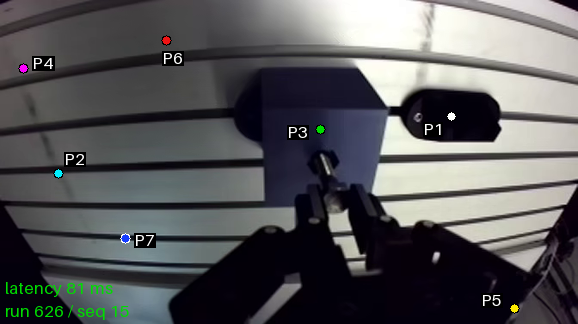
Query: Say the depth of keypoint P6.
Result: Keypoint P6 sits about 22 cm away.
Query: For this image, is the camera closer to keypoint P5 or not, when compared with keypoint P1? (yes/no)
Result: yes
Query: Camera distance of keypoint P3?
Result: Somewhere near 19 cm.
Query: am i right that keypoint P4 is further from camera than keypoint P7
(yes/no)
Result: no
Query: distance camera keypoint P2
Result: Maybe 29 cm.
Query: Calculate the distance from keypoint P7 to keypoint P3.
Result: About 28 cm.
